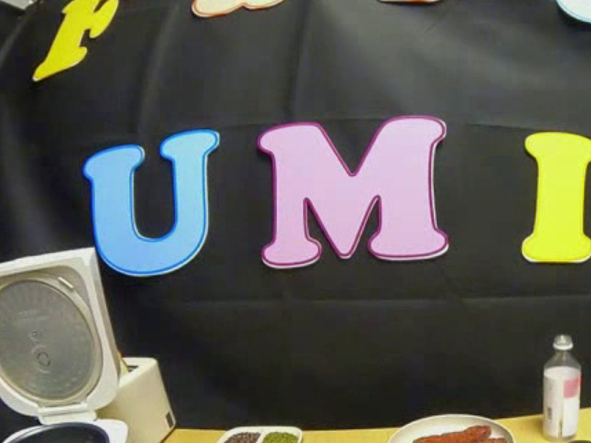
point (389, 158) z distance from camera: 847 millimetres
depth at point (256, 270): 873 millimetres
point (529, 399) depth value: 747 millimetres
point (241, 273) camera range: 877 millimetres
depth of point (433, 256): 815 millimetres
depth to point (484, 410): 767 millimetres
